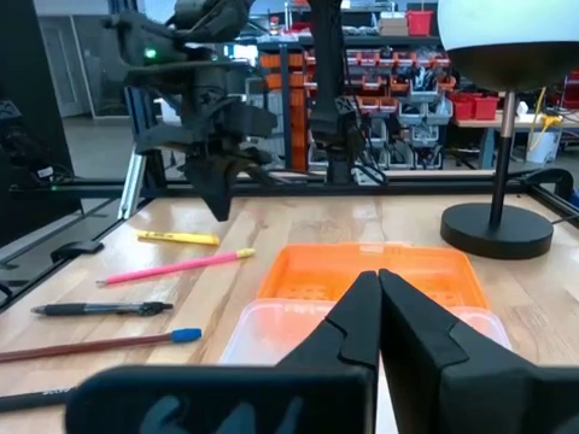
**Question:** As seen from the camera, a string stretched from the lamp located at 518,42 to the gripper would run in which direction, right or left?
**Answer:** left

**Question:** Is a leftward move in the image the correct choice for getting from the lamp located at 518,42 to the pink pen located at 220,258?
**Answer:** yes

**Question:** To drag the black pen located at 13,403 away from the centre of the photo, which way should it be pulled, right or left?
**Answer:** left

**Question:** Does the lamp located at 518,42 fail to be farther from the camera than the black pen located at 13,403?
**Answer:** no

**Question:** A helper must lay a rope straight from the camera to one object. Which requires the longest rope, the black pen located at 13,403 or the pink pen located at 220,258?
**Answer:** the pink pen

**Question:** Using only one horizontal arrow key, which one, left or right, walks a crosshair from the black pen located at 13,403 onto the pink pen located at 220,258?
**Answer:** right

